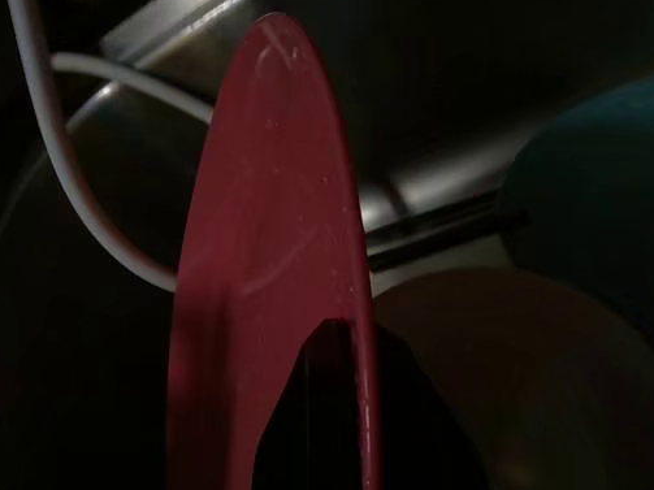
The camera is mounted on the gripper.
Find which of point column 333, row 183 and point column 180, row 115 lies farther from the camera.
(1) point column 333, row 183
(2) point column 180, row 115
(2) point column 180, row 115
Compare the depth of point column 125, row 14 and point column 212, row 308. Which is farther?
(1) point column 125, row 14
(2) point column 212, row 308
(1) point column 125, row 14
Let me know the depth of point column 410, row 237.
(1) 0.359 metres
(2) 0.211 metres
(1) 0.359 metres
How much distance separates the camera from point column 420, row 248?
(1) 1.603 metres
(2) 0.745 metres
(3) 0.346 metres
(3) 0.346 metres
